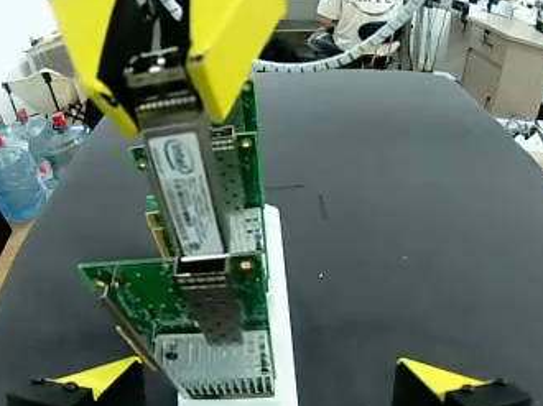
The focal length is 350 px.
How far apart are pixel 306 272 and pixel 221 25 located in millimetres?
238

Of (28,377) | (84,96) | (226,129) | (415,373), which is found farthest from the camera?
(84,96)

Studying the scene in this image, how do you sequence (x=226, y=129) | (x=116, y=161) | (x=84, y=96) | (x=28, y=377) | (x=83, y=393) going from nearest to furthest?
(x=83, y=393), (x=226, y=129), (x=28, y=377), (x=116, y=161), (x=84, y=96)

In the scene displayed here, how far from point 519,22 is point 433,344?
2.919 meters

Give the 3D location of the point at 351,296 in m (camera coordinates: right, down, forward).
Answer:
(0.064, 0.074, 0.264)

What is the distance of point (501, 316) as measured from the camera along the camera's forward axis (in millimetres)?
234

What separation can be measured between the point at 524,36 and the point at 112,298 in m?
2.168

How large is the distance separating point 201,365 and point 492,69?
6.808 feet

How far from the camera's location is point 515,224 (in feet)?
1.033

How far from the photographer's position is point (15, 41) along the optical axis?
1.810 metres

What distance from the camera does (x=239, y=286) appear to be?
0.387 ft

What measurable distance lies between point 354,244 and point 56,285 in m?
0.289

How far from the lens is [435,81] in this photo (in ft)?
2.008

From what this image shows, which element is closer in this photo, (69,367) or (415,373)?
(415,373)

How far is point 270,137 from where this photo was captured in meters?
0.458

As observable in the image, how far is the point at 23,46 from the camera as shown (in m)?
1.911

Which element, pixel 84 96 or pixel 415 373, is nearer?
pixel 415 373

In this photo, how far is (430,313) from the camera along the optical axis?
24.6cm

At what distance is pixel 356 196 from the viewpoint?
0.357m

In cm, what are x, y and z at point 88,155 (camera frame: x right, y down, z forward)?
(-27.6, -7.8, 46.9)

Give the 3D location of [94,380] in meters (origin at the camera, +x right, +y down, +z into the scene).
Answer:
(-0.049, 0.047, 0.076)

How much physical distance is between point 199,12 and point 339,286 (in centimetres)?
24.0

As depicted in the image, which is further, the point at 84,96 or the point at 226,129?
the point at 84,96
